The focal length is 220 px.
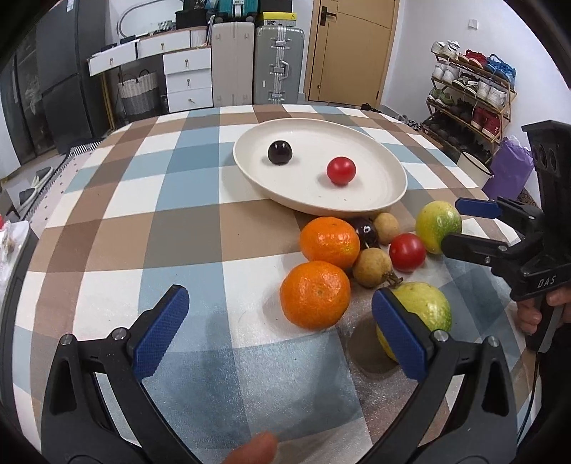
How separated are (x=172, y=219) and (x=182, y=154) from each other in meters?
0.148

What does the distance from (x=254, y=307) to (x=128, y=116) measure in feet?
7.423

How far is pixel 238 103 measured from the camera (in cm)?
162.3

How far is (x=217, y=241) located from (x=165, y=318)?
0.417ft

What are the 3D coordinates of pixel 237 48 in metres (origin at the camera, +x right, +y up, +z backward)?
(-0.318, 1.326, -1.248)

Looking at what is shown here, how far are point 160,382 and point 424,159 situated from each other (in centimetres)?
54.7

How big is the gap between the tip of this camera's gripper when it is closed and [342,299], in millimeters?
44

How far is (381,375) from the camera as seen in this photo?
12.3 cm

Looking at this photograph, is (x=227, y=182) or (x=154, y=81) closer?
(x=227, y=182)

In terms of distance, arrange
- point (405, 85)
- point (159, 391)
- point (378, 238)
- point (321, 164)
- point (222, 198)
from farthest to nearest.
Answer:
point (405, 85), point (321, 164), point (222, 198), point (378, 238), point (159, 391)

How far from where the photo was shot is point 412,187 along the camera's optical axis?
30.0cm

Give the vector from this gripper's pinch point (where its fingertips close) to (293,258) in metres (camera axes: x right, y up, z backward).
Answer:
(0.013, 0.004, -0.065)

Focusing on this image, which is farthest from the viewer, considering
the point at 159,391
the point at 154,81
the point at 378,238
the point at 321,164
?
the point at 154,81

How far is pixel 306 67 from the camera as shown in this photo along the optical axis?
1.933 meters

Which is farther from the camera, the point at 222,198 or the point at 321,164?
the point at 321,164

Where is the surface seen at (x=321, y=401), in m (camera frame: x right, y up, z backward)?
(0.029, -0.121, -0.111)

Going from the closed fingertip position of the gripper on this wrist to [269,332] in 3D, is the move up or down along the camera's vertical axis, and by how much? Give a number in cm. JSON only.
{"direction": "down", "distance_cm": 4.5}

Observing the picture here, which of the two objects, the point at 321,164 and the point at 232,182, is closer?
the point at 232,182

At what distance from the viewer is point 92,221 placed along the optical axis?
211 millimetres

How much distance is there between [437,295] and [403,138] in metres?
0.469

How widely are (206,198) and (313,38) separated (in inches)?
95.56

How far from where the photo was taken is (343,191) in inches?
10.68

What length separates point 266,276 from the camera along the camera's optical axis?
18.1 centimetres

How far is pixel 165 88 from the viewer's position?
5.014 ft

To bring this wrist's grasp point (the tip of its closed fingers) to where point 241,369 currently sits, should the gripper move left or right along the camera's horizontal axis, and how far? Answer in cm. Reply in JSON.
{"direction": "left", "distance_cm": 2.6}

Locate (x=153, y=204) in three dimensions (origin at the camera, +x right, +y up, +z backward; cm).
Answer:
(-15.3, 2.4, -23.7)

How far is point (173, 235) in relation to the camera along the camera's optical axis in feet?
0.675
